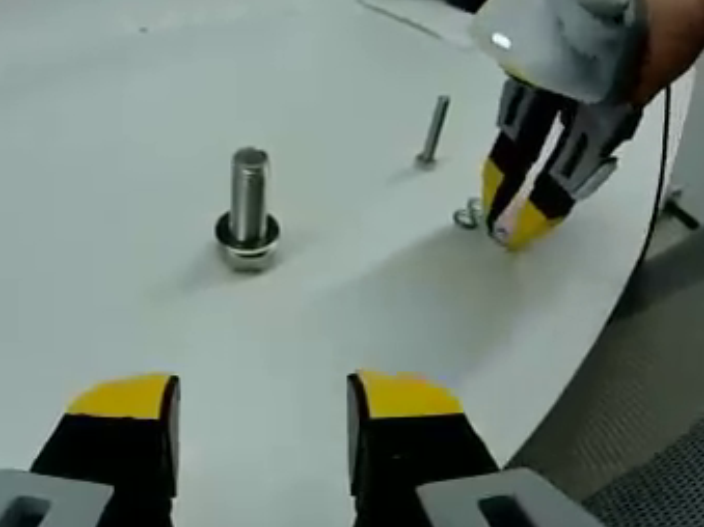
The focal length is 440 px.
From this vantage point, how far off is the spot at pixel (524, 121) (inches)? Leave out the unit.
9.9
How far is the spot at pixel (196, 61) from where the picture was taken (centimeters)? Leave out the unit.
42.0
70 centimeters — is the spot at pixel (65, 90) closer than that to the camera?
Yes
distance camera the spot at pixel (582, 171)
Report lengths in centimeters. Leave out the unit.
22.4
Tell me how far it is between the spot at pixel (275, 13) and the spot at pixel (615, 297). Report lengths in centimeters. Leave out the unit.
59.0
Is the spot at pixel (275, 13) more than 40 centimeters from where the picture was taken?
Yes
